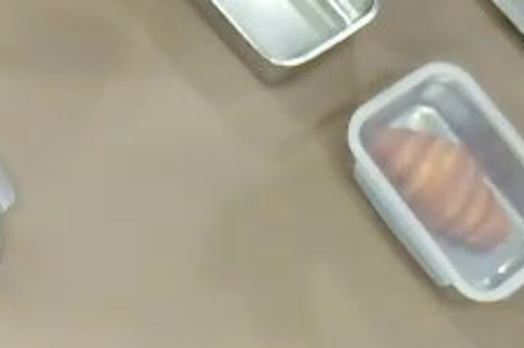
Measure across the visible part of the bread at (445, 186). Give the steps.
Real span ≈ 13.0 cm
Edges: (399, 129), (493, 246)
Span in pixels = sqrt((493 - 399)^2 + (246 - 129)^2) = 150 px
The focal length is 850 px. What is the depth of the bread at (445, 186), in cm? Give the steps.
Distance from the camera = focal length * real span / span in pixels = 850 * 13.0 / 150 = 73.7 cm
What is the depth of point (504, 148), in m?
0.68
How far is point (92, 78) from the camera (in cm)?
72.9
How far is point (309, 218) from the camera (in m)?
0.70
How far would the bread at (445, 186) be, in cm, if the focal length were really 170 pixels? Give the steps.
Distance from the camera = focal length * real span / span in pixels = 170 * 13.0 / 150 = 14.7 cm
